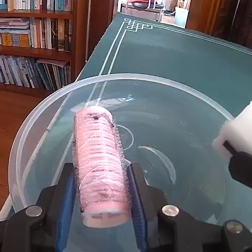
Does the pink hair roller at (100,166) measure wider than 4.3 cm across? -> No
